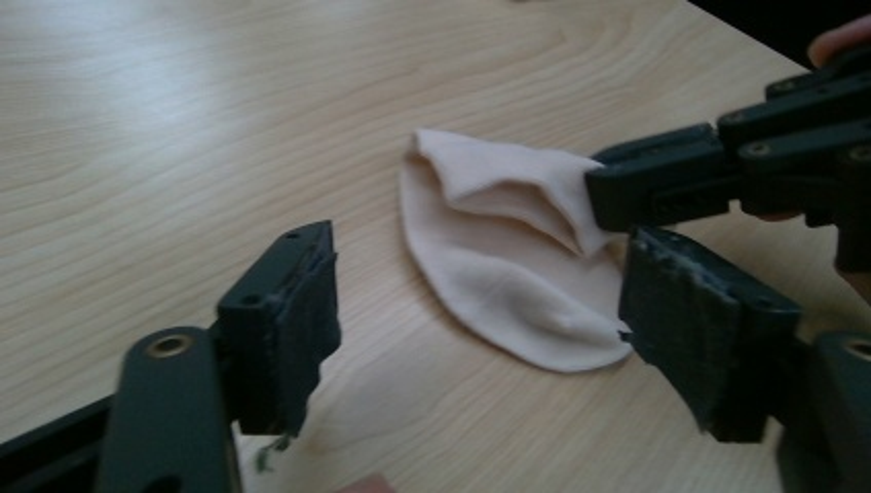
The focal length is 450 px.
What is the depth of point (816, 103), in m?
0.131
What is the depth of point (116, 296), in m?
0.130
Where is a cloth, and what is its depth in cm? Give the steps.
Position in the image: (506, 241)
Endpoints: (498, 145), (526, 361)
Apparent span = √((526 − 498)² + (361 − 145)²) = 218 px
Physical span ≈ 8.3 cm
Distance from the camera = focal length × physical span / apparent span = 450 × 8.3 / 218 = 17.1 cm
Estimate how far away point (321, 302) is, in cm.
8.3
